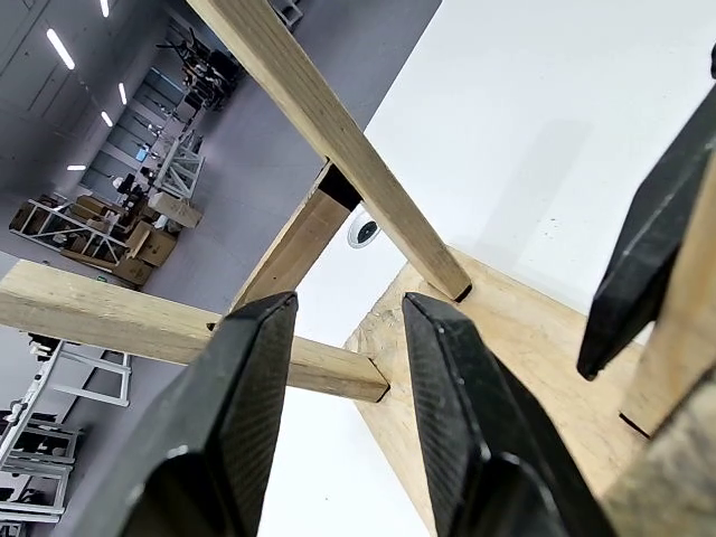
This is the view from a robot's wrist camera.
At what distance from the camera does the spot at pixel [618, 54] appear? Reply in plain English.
Close to 0.235 metres.
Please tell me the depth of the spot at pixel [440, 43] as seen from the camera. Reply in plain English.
It's 0.417 metres away.
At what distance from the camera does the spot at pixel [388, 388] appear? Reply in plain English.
The spot at pixel [388, 388] sits about 0.233 metres away.
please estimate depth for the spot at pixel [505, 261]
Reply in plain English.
That's 0.235 metres.
